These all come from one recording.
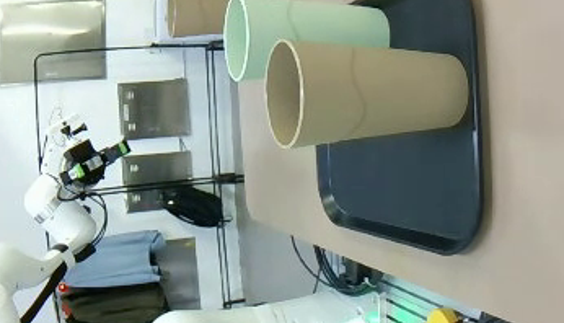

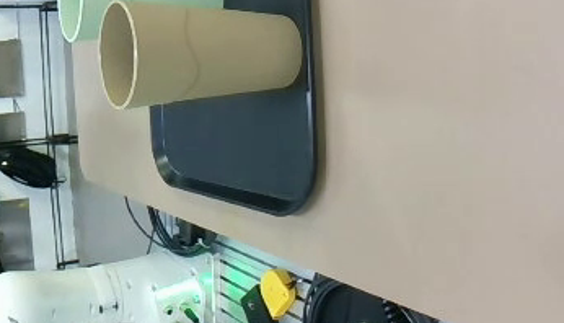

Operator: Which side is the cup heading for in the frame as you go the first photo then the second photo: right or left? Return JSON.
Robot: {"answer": "left"}
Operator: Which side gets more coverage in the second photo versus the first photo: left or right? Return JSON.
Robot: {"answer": "right"}
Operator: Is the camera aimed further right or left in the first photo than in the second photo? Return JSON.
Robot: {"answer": "left"}
